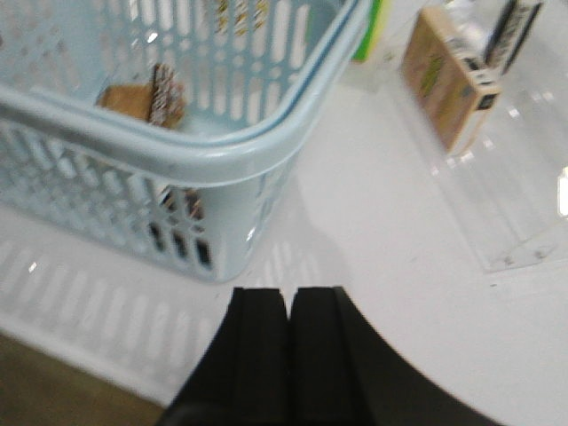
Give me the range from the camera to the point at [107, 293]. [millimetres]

about 364 millimetres

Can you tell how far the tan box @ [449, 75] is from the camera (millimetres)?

about 459 millimetres

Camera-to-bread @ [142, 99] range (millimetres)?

about 419 millimetres

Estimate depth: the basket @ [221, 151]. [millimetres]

about 210 millimetres

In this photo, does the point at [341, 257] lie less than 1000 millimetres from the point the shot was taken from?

yep

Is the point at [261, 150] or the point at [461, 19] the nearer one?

the point at [261, 150]

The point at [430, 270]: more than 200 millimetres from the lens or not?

yep

